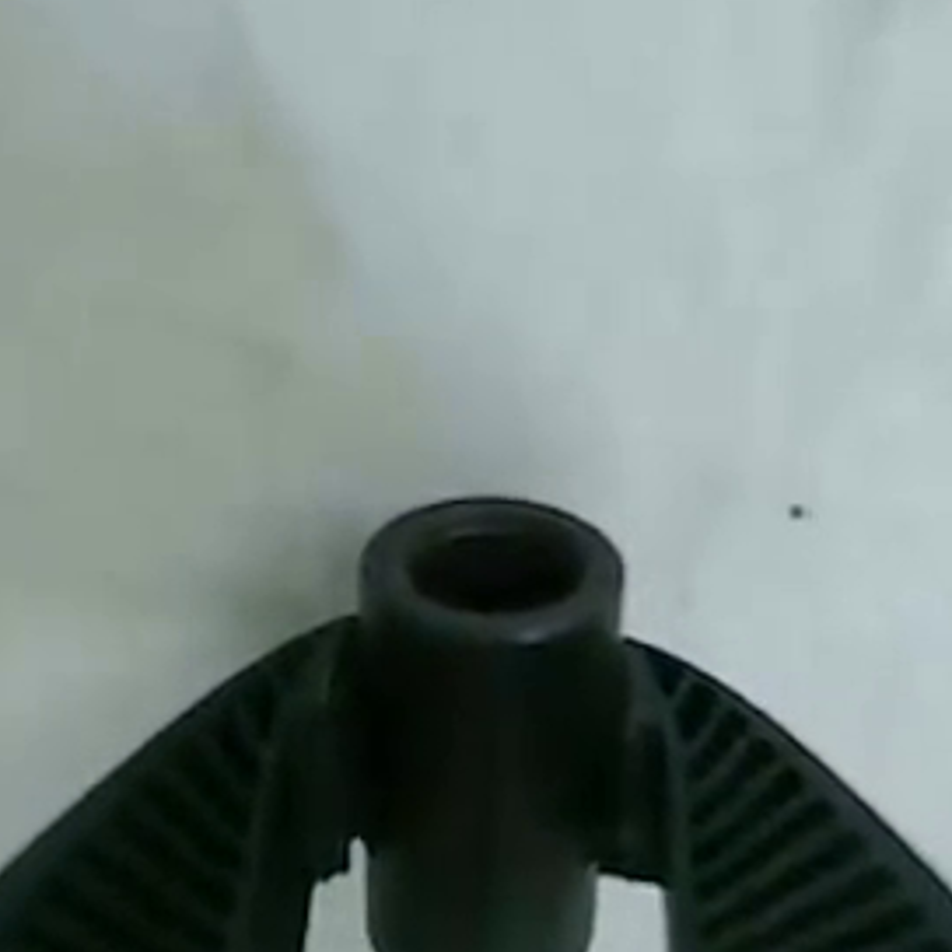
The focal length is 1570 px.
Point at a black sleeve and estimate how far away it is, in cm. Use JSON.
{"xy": [488, 754], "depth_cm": 11.9}
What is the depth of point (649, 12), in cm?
12.4
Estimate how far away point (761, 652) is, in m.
0.147
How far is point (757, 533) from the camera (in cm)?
14.3
